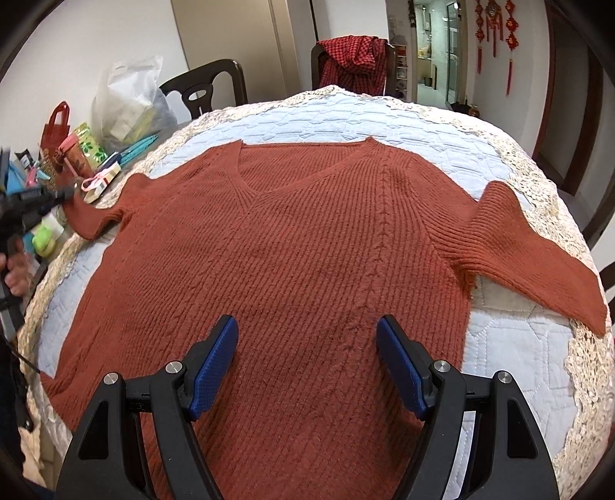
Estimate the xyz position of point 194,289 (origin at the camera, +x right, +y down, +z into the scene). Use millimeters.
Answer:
(-78, 22, 153)

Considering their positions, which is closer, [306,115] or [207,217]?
[207,217]

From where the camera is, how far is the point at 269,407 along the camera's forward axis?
10.2 centimetres

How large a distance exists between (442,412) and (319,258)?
0.121 m

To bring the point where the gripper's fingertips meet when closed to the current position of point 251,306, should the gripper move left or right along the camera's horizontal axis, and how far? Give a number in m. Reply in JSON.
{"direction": "left", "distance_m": 0.034}

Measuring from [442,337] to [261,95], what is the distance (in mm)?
1187

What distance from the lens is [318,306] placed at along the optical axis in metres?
0.135

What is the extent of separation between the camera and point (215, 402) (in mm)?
104

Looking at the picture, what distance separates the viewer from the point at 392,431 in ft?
0.281

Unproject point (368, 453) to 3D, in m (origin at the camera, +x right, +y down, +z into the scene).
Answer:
(0.030, 0.092, 0.081)

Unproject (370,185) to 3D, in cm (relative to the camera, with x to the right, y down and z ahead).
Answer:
(5.8, -6.5, 20.0)

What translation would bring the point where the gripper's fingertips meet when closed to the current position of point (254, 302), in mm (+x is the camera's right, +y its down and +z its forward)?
(-32, -9, 12)

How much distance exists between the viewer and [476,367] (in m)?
0.101

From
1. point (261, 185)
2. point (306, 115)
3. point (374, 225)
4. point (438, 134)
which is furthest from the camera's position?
point (306, 115)

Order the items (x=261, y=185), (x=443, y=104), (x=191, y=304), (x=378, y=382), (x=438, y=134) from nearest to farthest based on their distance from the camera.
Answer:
(x=378, y=382) → (x=191, y=304) → (x=261, y=185) → (x=438, y=134) → (x=443, y=104)

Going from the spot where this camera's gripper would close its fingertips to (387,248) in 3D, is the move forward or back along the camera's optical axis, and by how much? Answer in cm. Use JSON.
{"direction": "forward", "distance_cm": 2.6}

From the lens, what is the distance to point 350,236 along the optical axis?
166 millimetres

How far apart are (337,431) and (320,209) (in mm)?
158

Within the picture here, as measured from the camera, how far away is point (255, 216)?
19.7cm

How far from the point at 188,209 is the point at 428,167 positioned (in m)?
0.253

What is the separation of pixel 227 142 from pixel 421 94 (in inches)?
157.65

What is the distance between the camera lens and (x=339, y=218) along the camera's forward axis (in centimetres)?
17.8

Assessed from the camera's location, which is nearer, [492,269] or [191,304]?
[492,269]

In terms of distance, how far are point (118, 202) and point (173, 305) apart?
0.681ft

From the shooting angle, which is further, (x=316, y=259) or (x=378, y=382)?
(x=316, y=259)

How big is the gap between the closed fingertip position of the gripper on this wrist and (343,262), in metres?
0.047

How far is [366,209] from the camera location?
180 mm
